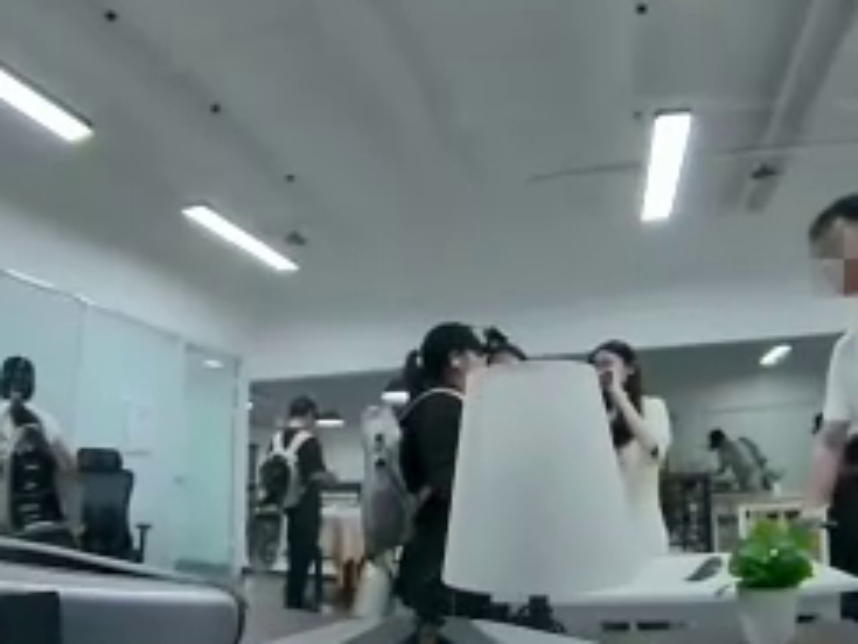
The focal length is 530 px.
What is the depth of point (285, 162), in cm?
409.9
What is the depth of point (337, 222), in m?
5.064
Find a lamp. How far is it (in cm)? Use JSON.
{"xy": [541, 523], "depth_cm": 35.7}
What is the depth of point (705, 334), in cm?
437.0
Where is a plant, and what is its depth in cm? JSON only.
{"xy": [775, 554], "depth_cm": 71.8}
